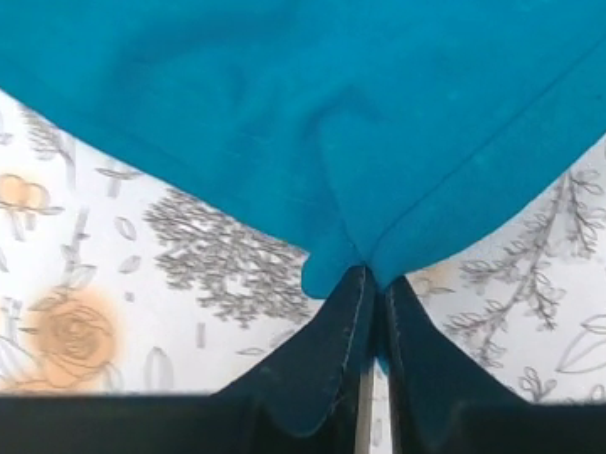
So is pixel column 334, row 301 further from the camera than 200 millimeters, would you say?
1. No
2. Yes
1.
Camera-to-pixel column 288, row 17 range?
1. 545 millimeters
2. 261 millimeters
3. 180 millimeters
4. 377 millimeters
3.
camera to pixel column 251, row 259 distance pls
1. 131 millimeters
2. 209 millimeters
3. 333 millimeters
2.
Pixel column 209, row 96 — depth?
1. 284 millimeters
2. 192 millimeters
2.
